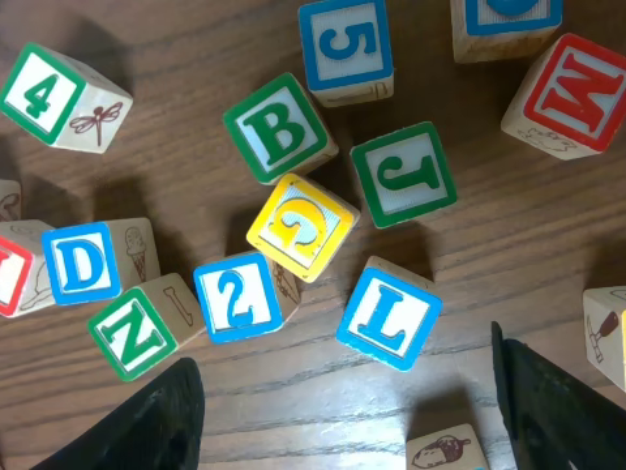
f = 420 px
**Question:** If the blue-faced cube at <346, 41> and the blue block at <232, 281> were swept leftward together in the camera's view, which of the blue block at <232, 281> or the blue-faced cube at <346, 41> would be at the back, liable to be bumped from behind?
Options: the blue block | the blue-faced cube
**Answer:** the blue-faced cube

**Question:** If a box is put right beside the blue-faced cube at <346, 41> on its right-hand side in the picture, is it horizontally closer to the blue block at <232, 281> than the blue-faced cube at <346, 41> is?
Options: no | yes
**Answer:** no

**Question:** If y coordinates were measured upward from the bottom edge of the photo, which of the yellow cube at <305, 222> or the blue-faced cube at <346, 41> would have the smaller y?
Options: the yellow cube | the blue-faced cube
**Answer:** the yellow cube

